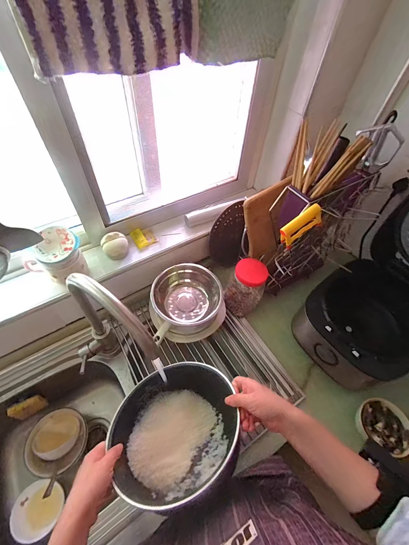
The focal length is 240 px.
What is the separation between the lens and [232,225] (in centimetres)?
77.2

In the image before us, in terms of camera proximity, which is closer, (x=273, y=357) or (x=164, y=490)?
(x=164, y=490)

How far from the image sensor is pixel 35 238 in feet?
1.568

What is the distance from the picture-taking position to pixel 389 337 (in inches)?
26.94

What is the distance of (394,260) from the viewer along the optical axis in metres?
0.657

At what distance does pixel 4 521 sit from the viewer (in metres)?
0.566

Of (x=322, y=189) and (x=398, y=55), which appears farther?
(x=398, y=55)

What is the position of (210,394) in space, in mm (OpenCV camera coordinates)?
(16, 332, 656)

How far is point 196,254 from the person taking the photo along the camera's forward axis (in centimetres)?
78.5

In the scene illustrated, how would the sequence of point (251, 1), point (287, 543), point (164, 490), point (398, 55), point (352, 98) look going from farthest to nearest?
point (352, 98) > point (398, 55) > point (164, 490) > point (251, 1) > point (287, 543)

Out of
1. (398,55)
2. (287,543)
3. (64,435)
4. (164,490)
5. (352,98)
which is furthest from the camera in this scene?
(64,435)

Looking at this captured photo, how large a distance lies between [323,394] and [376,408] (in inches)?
4.40

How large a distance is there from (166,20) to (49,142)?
11.07 inches

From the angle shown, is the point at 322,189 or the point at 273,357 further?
the point at 273,357

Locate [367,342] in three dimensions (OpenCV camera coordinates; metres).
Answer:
(0.488, 0.211, 0.726)

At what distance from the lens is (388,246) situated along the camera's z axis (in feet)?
2.159

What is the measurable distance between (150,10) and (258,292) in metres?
0.642

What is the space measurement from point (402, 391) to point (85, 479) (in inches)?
33.63

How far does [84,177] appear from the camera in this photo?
1.703ft

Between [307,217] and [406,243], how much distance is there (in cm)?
35.1

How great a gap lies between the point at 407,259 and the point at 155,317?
0.694m

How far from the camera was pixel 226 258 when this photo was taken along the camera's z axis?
0.824 metres

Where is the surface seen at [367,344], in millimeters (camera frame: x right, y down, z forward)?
(488, 217, 727)
